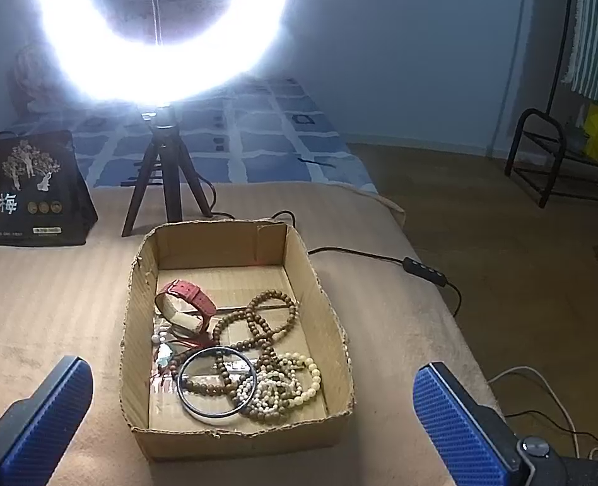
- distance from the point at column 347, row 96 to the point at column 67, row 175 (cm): 150.5
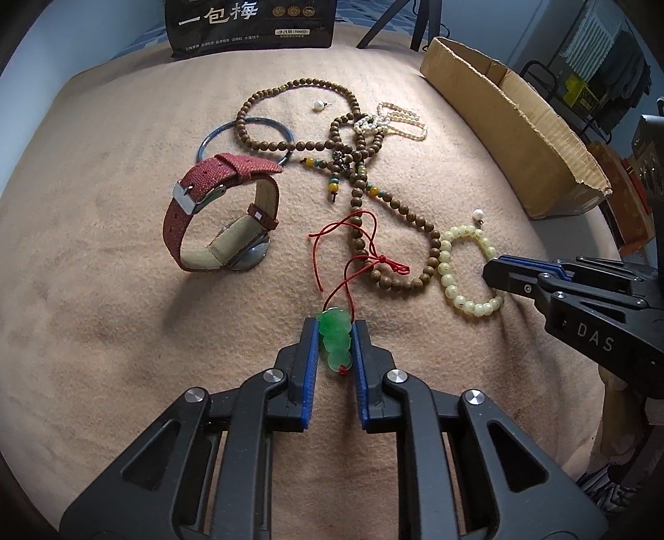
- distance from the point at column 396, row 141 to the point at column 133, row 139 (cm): 23.0
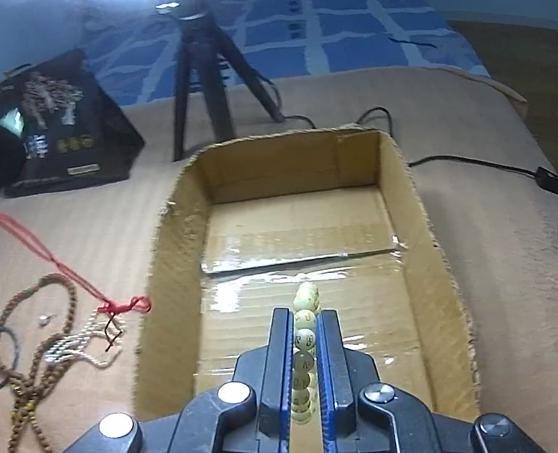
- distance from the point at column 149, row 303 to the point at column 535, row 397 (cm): 25.9
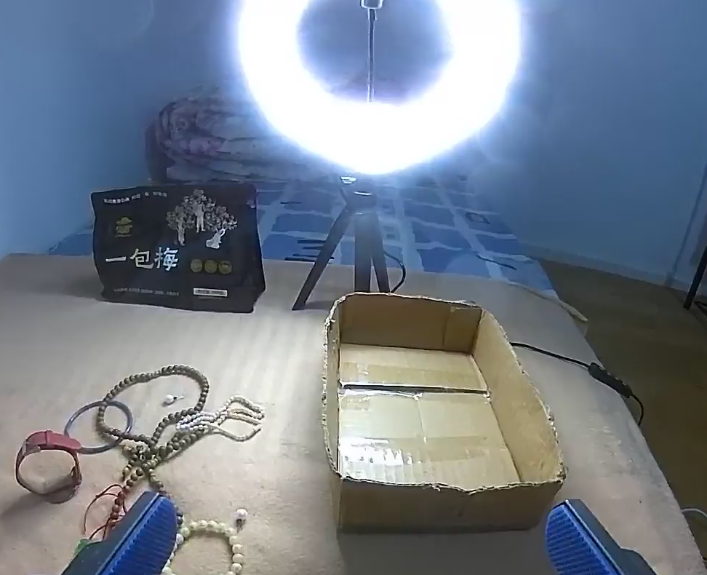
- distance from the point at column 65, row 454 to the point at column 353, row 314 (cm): 32.9
